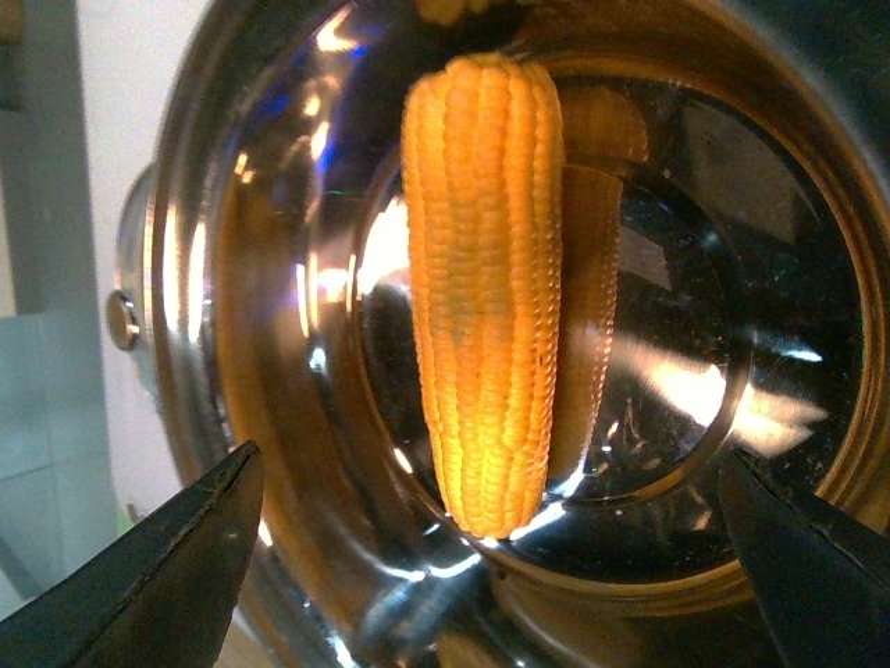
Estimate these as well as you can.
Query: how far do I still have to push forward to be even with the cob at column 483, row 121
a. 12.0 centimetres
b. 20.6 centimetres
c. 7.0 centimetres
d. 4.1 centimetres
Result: c
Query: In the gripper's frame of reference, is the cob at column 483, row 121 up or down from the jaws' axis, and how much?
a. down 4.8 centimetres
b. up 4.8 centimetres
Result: b
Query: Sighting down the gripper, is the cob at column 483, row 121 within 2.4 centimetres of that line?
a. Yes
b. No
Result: b
